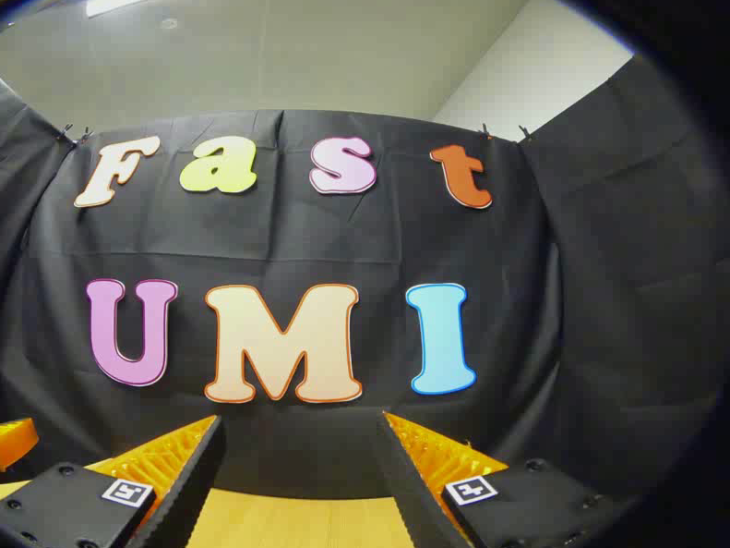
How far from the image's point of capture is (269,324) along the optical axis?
0.62 metres

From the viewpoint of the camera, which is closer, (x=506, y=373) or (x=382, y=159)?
(x=506, y=373)

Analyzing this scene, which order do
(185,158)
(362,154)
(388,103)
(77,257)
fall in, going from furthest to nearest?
1. (388,103)
2. (362,154)
3. (185,158)
4. (77,257)

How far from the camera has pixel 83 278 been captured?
47.1cm

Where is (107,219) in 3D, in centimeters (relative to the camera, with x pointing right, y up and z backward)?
(-64.6, 17.5, -53.3)

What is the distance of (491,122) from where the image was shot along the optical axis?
1724 mm

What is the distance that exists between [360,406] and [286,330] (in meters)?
0.26

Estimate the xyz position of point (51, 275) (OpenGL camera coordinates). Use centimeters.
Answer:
(-75.4, 0.9, -41.1)

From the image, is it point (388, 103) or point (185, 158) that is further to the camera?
point (388, 103)

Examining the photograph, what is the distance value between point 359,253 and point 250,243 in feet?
0.88

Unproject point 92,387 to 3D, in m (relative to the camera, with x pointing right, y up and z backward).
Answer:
(-0.639, -0.313, -0.431)

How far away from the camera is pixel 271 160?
2.519 ft

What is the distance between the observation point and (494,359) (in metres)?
0.67

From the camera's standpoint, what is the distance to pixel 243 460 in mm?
517

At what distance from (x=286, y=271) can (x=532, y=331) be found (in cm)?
69.2

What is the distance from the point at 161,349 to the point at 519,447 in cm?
97.9

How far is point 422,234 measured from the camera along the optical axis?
774 millimetres

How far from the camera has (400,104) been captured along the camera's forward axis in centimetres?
235.0

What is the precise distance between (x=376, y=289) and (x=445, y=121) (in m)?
2.37

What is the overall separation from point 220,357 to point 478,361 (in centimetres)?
60.9

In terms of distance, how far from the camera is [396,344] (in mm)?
656

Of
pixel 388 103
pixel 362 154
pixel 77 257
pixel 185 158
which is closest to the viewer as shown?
pixel 77 257

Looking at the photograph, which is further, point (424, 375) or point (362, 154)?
point (362, 154)
